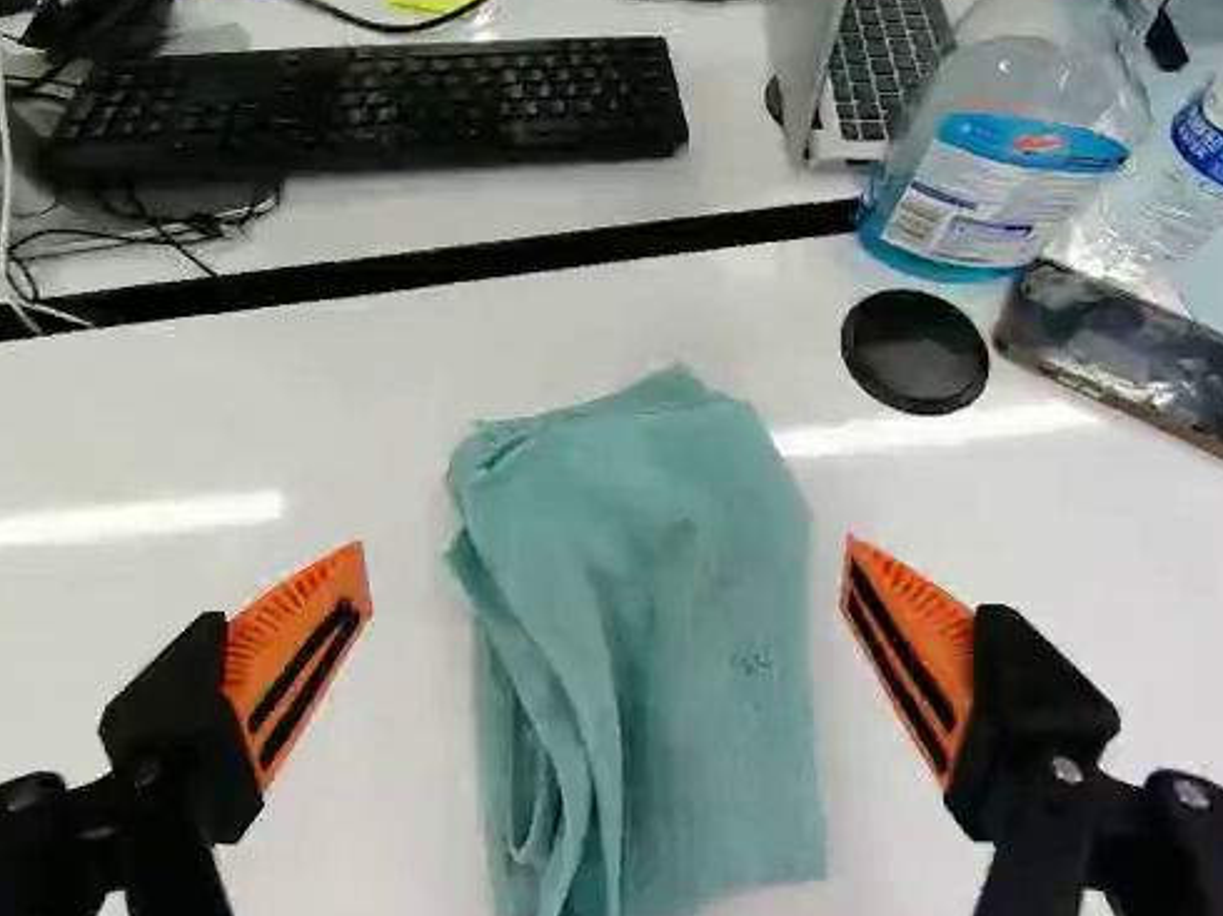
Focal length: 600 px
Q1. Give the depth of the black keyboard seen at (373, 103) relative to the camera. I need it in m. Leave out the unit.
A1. 0.417

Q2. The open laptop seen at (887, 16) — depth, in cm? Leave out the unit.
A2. 46.8

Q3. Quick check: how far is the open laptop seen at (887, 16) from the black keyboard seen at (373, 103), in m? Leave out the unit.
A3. 0.403

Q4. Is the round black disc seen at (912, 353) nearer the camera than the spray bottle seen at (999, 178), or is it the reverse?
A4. spray bottle

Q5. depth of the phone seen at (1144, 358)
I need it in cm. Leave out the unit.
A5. 35.7

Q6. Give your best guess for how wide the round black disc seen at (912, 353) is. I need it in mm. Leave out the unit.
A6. 90

